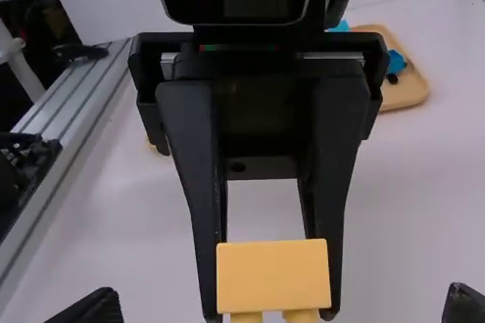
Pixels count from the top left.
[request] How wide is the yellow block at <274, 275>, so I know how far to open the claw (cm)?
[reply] Edge to edge, the yellow block at <274, 275> spans 1.9 cm.
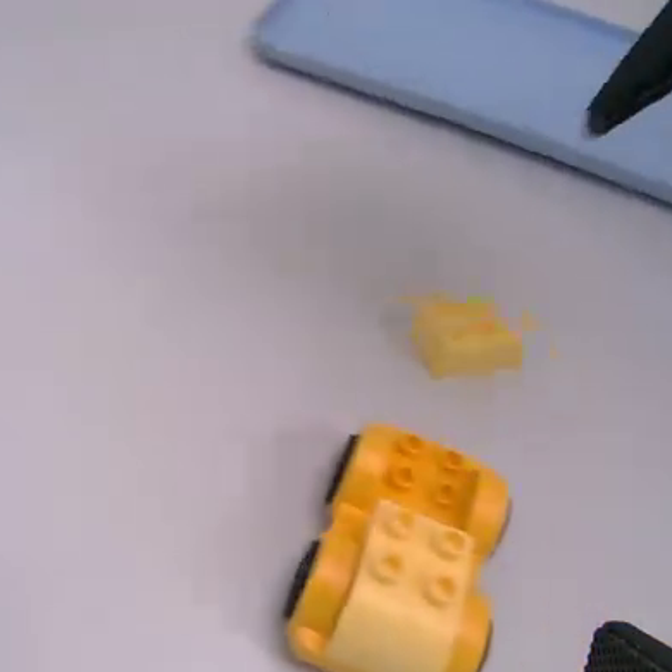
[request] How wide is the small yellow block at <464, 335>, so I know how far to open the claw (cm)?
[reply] Edge to edge, the small yellow block at <464, 335> spans 5.0 cm.
